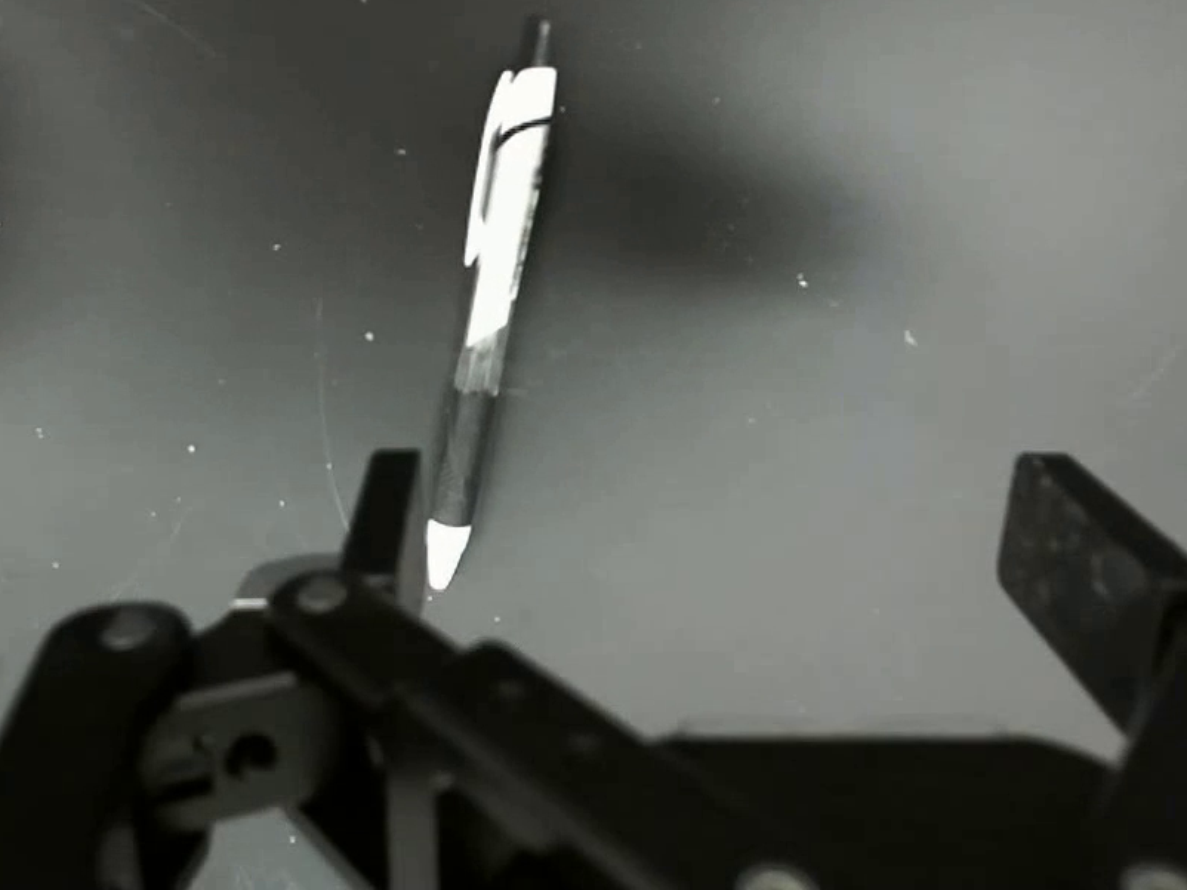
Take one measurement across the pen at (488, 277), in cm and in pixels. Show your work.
Real size ≈ 14.2 cm
Endpoints: (433, 588), (535, 21)
Size in pixels = √((535 - 433)² + (588 - 21)²) = 576 px
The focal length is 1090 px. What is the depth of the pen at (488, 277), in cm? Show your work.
Depth = focal length · real size / size in pixels = 1090 · 14.2 / 576 = 26.9 cm
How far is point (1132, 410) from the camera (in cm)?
26.2
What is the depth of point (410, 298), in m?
0.265
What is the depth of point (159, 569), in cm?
29.0
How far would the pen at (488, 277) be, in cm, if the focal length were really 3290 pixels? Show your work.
Depth = focal length · real size / size in pixels = 3290 · 14.2 / 576 = 81.1 cm
